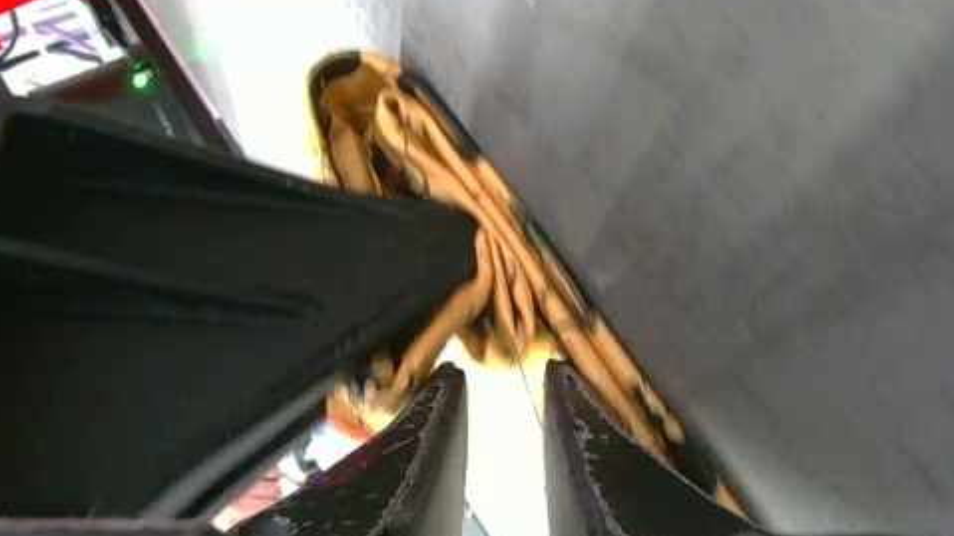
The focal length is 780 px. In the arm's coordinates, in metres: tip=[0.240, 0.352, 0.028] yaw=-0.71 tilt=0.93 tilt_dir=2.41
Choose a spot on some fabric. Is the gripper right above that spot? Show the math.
Fabric: pixel (391, 142)
Spot straight below the gripper: (514, 370)
Gap right in the image ≈ -0.038 m
Gap up in the image ≈ 0.031 m
Image right, in the arm's axes = (cos(yaw), sin(yaw)) = (cos(-0.71), sin(-0.71)) = (0.758, -0.652)
Image up, in the arm's axes = (-sin(yaw), cos(yaw)) = (0.652, 0.758)
Move = gap right · image right + gap up · image up = -0.038 · (0.758, -0.652) + 0.031 · (0.652, 0.758) = (-0.009, 0.048) m
New position = tip + move = (0.240, 0.352) + (-0.009, 0.048) = (0.231, 0.400) m
Distance to move = √((-0.009)² + 0.048²) = 0.049 m
Lined up (within 0.02 m)? 0.049 ≥ 0.02, so no
